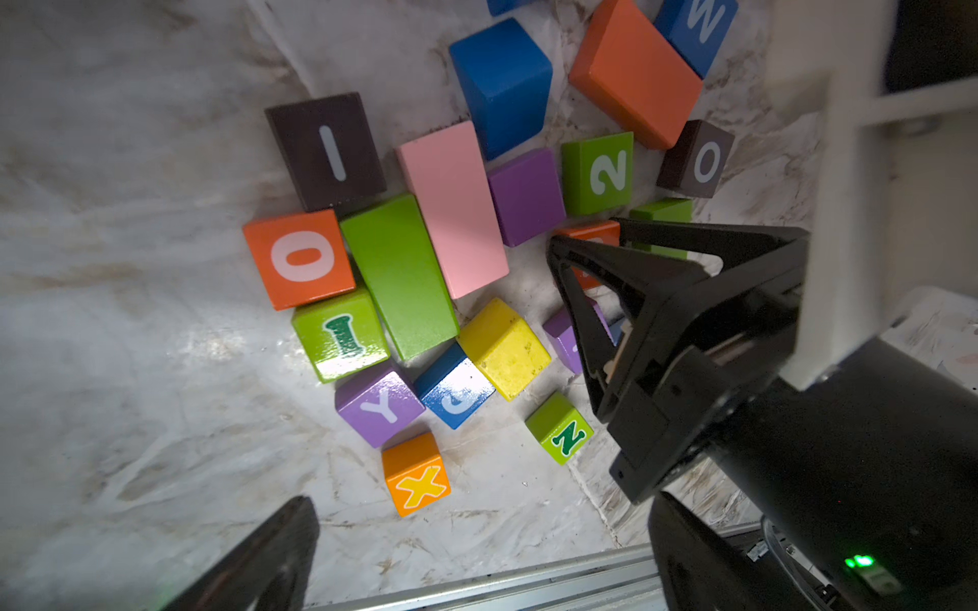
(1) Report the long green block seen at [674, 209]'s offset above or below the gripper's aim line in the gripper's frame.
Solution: 55 mm up
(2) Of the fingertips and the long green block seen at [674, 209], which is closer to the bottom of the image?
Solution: the fingertips
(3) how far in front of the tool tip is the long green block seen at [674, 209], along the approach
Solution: roughly 120 mm
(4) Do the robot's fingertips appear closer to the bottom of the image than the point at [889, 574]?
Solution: no
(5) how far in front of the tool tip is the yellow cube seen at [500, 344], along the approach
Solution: roughly 65 mm
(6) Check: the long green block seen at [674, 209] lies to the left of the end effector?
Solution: no
